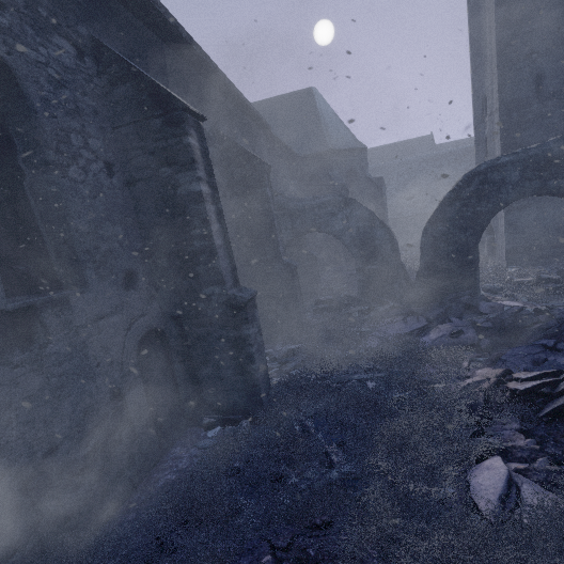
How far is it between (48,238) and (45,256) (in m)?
0.25

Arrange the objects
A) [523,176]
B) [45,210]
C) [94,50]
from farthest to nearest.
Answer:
[523,176], [94,50], [45,210]

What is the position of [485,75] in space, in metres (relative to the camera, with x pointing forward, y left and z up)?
(15.02, -8.63, 8.71)

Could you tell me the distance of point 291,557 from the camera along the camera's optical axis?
278cm

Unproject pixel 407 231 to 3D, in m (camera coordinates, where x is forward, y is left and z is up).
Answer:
(34.32, -12.52, 4.97)

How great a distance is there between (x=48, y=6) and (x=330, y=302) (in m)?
9.91

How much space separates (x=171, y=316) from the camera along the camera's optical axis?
18.6ft

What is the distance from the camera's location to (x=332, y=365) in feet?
21.7

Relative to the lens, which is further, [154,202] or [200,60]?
[200,60]

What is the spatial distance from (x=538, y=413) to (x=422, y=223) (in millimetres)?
32455

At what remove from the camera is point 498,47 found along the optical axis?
13.7 m

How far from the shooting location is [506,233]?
14435mm

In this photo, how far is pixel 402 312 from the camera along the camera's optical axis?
9.29 metres

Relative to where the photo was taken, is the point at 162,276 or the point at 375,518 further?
the point at 162,276

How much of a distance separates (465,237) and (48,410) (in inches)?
390

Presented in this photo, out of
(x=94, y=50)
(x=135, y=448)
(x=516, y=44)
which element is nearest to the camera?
(x=135, y=448)

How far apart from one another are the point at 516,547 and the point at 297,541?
1794 mm

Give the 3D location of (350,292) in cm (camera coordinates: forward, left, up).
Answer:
(1437, -291, -46)

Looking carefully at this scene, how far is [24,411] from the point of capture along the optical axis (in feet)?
10.9

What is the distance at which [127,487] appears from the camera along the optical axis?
4411 mm

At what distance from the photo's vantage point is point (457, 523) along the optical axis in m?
2.88

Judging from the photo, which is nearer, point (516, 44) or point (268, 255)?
point (268, 255)

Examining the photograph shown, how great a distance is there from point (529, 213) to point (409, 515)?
15.1m
